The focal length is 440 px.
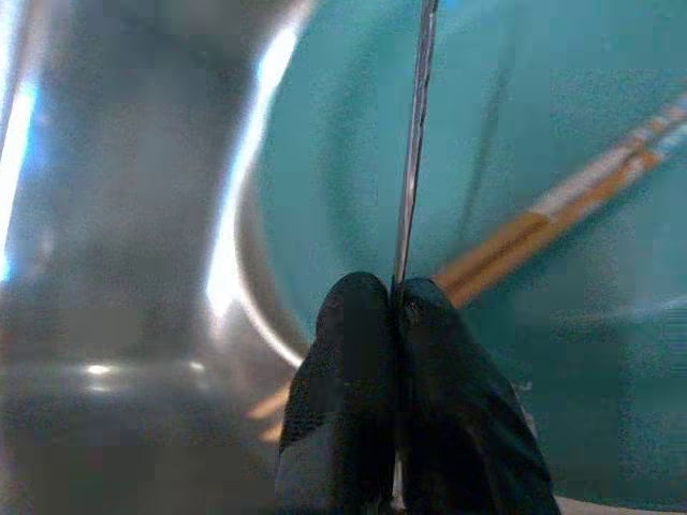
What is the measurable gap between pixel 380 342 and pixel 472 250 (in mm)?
88

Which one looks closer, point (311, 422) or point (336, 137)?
point (311, 422)

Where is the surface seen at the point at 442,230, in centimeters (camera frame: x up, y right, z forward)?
(1.2, 3.6, 15.9)

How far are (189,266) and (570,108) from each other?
9.73 inches

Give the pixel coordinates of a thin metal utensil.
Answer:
(413,140)

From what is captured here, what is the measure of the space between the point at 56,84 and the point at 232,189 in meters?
0.114

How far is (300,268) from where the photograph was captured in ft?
0.539

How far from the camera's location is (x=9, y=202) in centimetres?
24.1

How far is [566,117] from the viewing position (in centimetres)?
14.2

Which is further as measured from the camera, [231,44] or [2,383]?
[231,44]

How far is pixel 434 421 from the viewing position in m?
0.061

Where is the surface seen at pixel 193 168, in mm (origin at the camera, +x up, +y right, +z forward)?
(63, -102, 290)

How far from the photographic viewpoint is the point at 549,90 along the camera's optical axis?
0.147 meters

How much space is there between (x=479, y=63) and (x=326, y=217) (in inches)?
3.27

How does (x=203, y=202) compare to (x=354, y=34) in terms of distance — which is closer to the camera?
(x=354, y=34)

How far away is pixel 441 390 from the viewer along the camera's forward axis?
0.062 m

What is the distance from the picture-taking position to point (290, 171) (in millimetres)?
171

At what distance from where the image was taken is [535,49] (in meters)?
0.152
